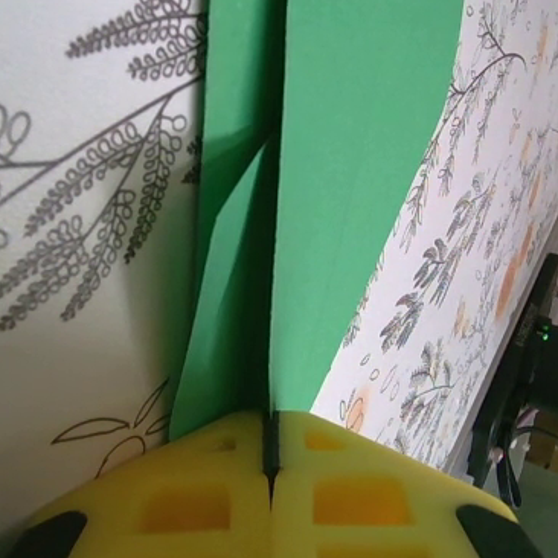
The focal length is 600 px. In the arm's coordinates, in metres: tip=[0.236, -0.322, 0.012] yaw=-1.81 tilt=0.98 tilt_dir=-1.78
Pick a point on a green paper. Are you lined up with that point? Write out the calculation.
Green paper: at (224, 371)
Where the gripper would land if lowered straight down: (235, 424)
Error right in the image ≈ -0.006 m
Error up in the image ≈ 0.016 m
Image right, in the arm's axes = (cos(yaw), sin(yaw)) = (cos(-1.81), sin(-1.81)) = (-0.237, -0.972)
Image up, in the arm's axes = (-sin(yaw), cos(yaw)) = (0.972, -0.237)
Move = error right × image right + error up × image up = -0.006 × (-0.237, -0.972) + 0.016 × (0.972, -0.237) = (0.017, 0.002) m
Target = tip + move = (0.236, -0.322) + (0.017, 0.002) = (0.253, -0.320) m
Distance to move = √(0.017² + 0.002²) = 0.017 m
Lined up (within 0.02 m)? 0.017 < 0.02, so yes
